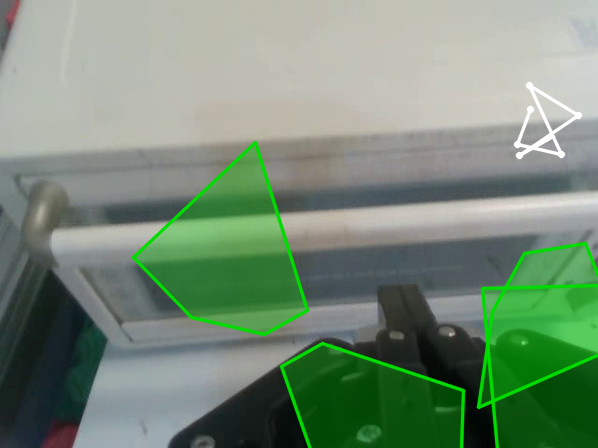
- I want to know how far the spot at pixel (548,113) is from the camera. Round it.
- The spot at pixel (548,113) sits about 0.34 meters away.
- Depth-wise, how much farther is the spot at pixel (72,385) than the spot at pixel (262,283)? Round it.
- Roughly 0.22 meters farther from the camera.
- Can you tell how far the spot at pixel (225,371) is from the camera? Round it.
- Depth: 0.57 meters.
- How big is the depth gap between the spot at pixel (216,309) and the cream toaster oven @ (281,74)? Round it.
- 0.16 meters more distance.
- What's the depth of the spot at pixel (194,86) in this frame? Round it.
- Somewhere near 0.35 meters.
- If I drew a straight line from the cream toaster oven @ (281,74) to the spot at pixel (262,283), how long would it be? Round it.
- approx 0.20 meters
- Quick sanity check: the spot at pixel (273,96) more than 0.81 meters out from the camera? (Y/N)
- N
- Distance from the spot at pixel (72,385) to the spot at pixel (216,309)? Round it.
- 0.31 meters
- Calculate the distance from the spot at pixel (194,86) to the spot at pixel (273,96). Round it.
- About 0.05 meters apart.
